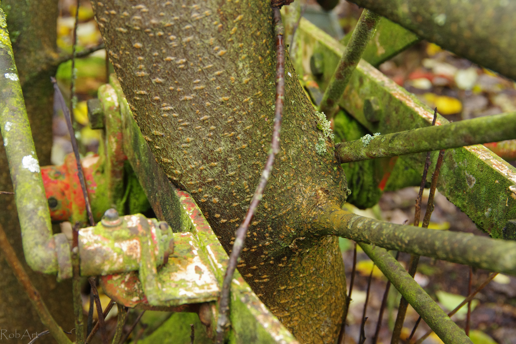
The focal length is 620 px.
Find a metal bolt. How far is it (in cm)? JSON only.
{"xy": [95, 113], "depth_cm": 62.5}
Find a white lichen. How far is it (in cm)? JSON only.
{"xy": [325, 133], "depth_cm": 51.7}
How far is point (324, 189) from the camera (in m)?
0.508
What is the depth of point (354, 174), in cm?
71.1
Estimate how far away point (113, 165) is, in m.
0.630
